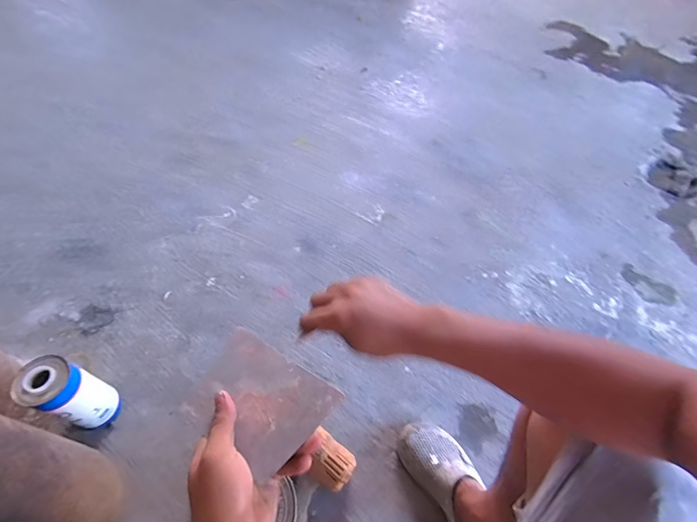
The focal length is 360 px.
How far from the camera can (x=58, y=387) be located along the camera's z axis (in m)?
0.599

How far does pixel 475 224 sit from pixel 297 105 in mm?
909

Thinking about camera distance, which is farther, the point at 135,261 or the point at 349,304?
the point at 135,261

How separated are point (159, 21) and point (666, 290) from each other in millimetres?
2501

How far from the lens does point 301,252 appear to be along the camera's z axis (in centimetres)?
104.9

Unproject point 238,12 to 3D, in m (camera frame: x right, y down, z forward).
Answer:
(-0.607, -1.373, 1.991)

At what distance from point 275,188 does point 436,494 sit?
3.125ft

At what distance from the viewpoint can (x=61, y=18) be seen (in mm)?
1815

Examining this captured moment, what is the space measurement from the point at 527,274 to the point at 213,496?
1.029 metres

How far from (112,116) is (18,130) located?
310mm

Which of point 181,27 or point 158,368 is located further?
point 181,27

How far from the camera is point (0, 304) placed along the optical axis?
0.884 m

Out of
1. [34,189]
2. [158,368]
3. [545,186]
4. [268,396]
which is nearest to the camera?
[268,396]

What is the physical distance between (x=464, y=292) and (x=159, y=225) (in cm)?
90.9

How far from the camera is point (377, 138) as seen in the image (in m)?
1.430

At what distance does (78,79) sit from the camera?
1523 millimetres

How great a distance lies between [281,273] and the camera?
1.004m

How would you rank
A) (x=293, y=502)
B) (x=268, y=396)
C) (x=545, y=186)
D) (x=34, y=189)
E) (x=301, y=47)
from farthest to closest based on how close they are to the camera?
(x=301, y=47) → (x=545, y=186) → (x=34, y=189) → (x=293, y=502) → (x=268, y=396)

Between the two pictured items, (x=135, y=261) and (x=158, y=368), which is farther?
(x=135, y=261)

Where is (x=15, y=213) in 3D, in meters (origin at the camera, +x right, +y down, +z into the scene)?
(-0.981, -0.141, 1.065)

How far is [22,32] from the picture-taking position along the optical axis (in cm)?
170.5

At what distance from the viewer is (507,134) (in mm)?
1500

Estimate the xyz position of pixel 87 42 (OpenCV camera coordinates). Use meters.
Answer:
(-1.233, -1.034, 1.708)
